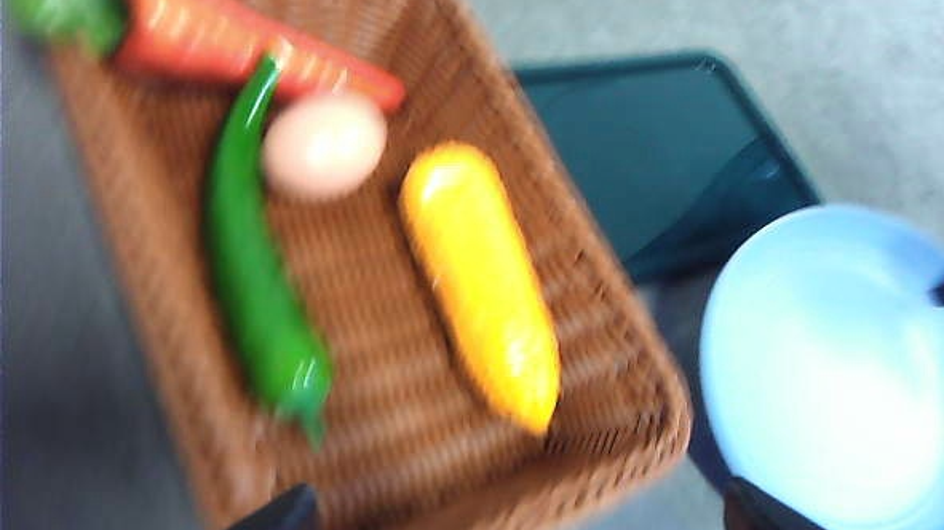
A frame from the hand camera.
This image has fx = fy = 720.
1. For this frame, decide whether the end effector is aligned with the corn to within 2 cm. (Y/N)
N
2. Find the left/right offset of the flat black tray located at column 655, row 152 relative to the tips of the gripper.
Maybe 8.9 cm to the right.
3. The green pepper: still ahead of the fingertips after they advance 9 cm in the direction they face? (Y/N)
Y
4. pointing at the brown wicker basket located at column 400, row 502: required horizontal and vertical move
The offset is 5.2 cm to the left and 10.4 cm down.
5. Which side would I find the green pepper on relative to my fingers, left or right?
Left, that's it.
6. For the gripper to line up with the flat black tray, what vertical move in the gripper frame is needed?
You need 1.0 cm up.
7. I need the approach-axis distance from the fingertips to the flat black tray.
39.6 cm more.
